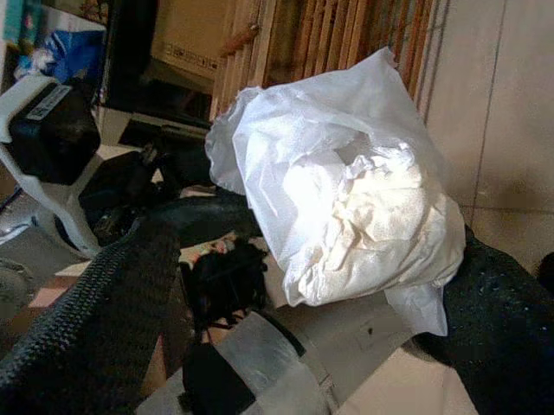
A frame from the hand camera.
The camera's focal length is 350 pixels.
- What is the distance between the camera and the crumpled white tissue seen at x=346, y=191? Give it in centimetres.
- Looks like 7.4 cm.
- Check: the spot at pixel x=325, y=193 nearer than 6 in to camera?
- Yes
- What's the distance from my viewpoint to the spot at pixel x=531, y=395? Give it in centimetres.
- Estimated at 6.2 cm.
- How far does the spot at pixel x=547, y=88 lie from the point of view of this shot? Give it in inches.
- 24.1 in or so.
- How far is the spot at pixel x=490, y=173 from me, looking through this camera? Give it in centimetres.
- About 68.6 cm from the camera.
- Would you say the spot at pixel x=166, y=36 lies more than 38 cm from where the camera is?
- Yes
